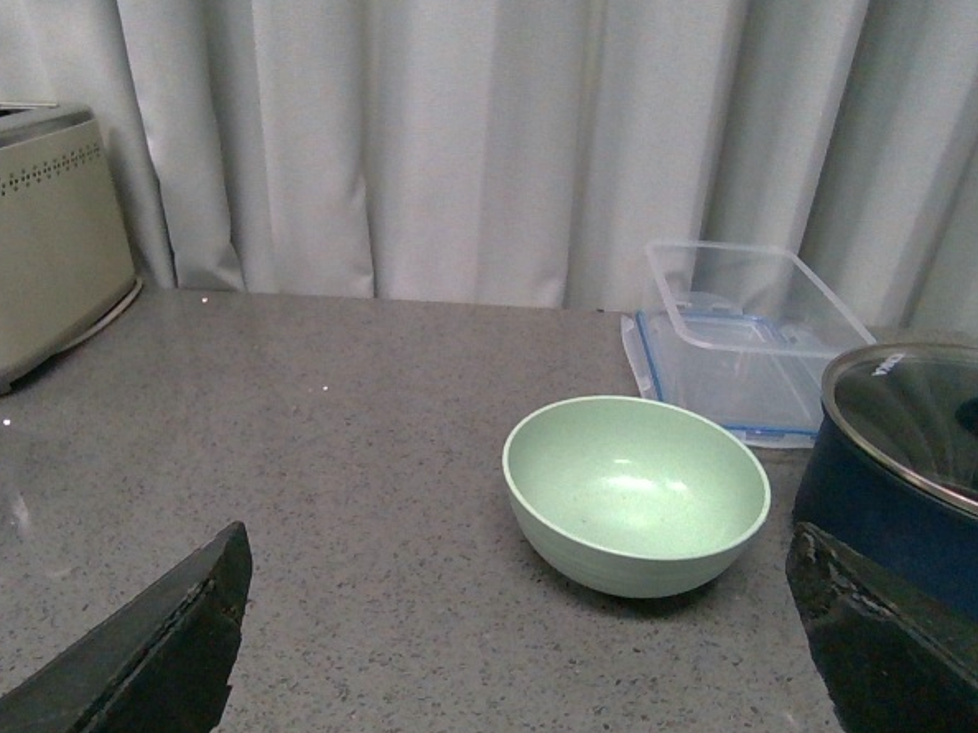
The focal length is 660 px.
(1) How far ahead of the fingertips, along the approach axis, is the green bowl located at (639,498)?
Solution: Around 236 millimeters.
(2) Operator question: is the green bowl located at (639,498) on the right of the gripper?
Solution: Yes.
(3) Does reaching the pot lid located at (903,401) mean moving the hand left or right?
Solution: Right.
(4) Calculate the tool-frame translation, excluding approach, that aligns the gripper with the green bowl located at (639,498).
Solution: 105 millimeters right / 184 millimeters down.
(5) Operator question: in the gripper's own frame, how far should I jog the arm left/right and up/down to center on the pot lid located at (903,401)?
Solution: 244 millimeters right / 117 millimeters down.
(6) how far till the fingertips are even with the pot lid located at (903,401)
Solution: Around 238 millimeters.
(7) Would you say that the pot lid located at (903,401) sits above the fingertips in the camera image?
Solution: Yes.
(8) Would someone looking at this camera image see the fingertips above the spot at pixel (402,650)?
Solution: Yes.
